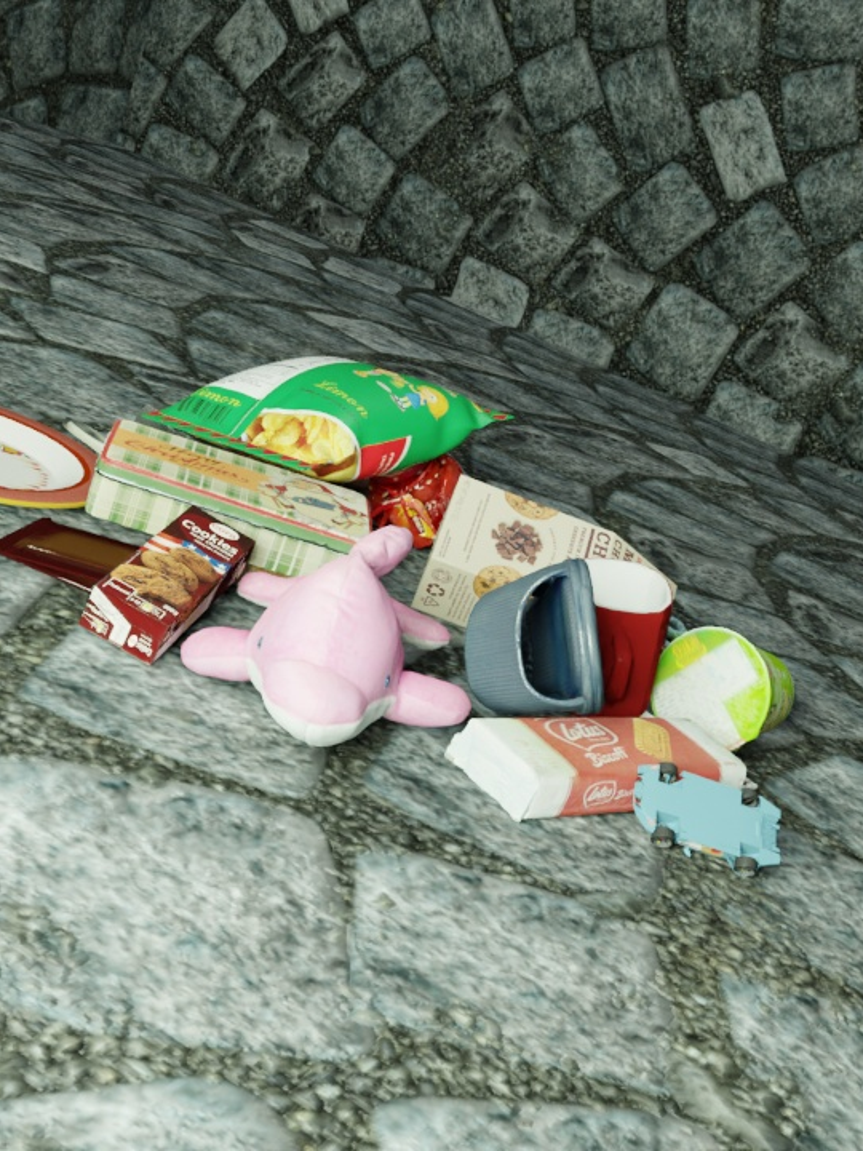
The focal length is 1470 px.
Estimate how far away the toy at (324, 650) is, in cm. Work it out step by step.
Opposite edges: (181, 648), (470, 712)
Real size across the line of sight ~ 18.9 cm
Size in pixels = sqrt((470 - 181)**2 + (712 - 648)**2) = 296 px
Distance = focal length * real size / size in pixels = 1470 * 18.9 / 296 = 93.9 cm
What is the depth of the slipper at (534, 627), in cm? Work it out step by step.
Opposite edges: (545, 566), (545, 716)
Real size across the line of sight ~ 10.1 cm
Size in pixels = 716 - 566 = 150 px
Distance = focal length * real size / size in pixels = 1470 * 10.1 / 150 = 99.0 cm
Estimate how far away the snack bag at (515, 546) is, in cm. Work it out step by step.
Opposite edges: (451, 493), (654, 570)
Real size across the line of sight ~ 17.9 cm
Size in pixels = sqrt((654 - 451)**2 + (570 - 493)**2) = 217 px
Distance = focal length * real size / size in pixels = 1470 * 17.9 / 217 = 121.3 cm
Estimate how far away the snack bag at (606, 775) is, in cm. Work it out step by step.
Opposite edges: (455, 765), (742, 761)
Real size across the line of sight ~ 19.4 cm
Size in pixels = sqrt((742 - 455)**2 + (765 - 761)**2) = 287 px
Distance = focal length * real size / size in pixels = 1470 * 19.4 / 287 = 99.4 cm
